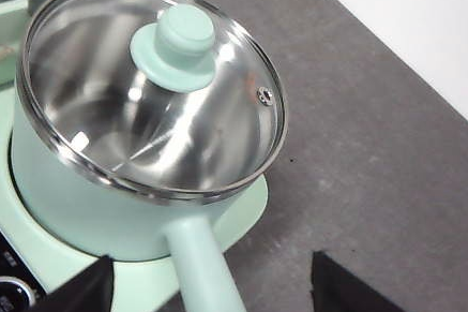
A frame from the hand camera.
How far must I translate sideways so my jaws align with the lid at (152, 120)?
About 37 millimetres left.
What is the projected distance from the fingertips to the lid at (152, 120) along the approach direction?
180 millimetres more.
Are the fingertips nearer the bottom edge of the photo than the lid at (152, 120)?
Yes.
